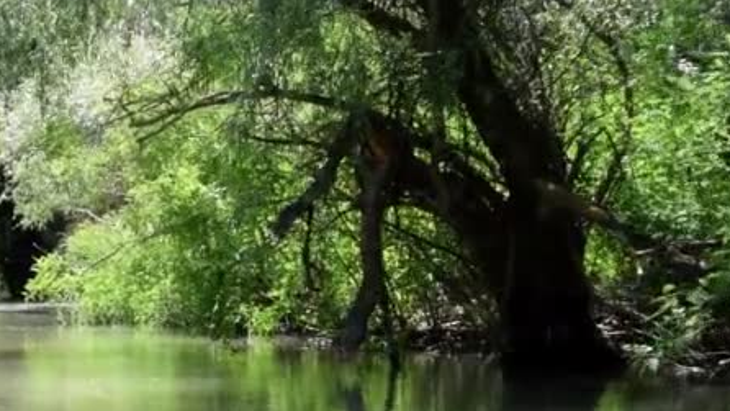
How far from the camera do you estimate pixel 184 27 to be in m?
15.2

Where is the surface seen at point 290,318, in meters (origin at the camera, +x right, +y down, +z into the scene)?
(-1.07, 1.62, 21.88)

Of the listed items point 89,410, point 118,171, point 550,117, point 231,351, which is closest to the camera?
point 89,410

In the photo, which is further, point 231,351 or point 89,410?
point 231,351

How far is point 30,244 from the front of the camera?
3894 centimetres

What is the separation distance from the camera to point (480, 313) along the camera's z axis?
18.1m

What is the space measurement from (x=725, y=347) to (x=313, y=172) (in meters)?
4.77

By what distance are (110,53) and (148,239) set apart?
10.3 feet

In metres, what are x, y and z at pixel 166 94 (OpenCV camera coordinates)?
(-2.15, -1.20, 16.41)

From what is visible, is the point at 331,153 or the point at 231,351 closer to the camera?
the point at 331,153

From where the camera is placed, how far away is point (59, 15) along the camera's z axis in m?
15.3

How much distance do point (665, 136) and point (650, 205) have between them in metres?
0.74

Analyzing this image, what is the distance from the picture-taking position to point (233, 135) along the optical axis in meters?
15.0

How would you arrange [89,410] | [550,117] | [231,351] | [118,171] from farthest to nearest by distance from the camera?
[118,171] > [231,351] > [550,117] > [89,410]

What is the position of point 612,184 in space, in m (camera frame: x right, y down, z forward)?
(2.75, -0.24, 16.92)

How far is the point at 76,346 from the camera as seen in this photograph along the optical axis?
70.3ft

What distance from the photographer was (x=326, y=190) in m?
15.7

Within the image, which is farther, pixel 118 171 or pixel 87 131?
pixel 118 171

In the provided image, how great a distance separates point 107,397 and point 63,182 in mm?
12527

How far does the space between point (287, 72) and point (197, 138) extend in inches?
173

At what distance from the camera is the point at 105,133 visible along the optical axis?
18.3 metres

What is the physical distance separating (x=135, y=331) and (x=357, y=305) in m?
9.71

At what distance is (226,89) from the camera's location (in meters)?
15.7
